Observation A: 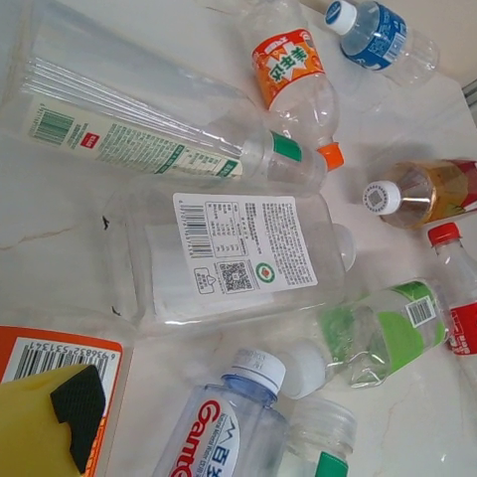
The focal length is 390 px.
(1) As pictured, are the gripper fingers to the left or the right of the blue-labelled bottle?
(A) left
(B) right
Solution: A
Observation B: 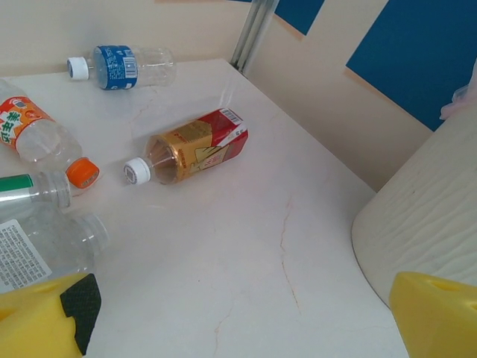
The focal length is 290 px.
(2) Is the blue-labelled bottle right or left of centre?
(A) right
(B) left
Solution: B
